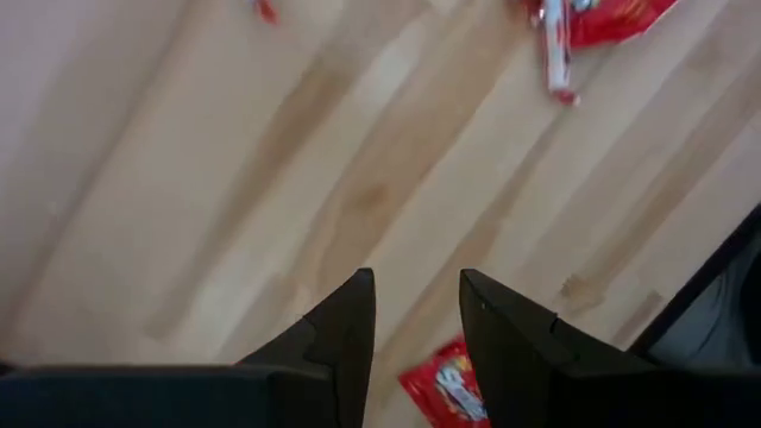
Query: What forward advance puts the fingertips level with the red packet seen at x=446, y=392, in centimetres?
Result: Close to 11.7 cm.
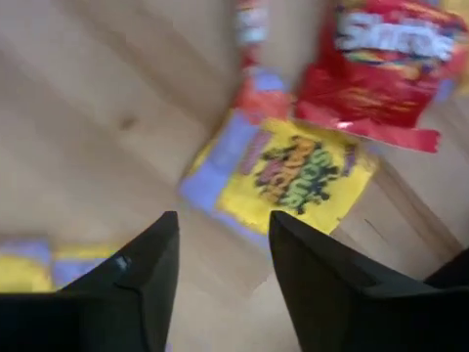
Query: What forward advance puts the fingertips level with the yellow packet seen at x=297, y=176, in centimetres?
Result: Close to 5.8 cm.
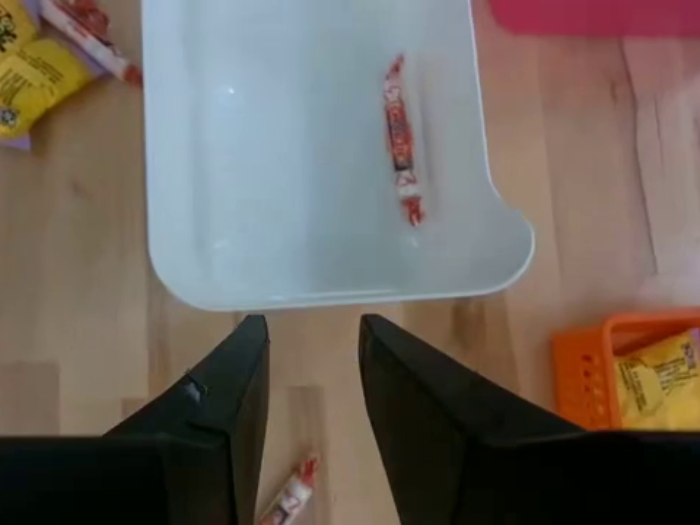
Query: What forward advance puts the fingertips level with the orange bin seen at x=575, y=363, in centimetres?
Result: Close to 9.7 cm.
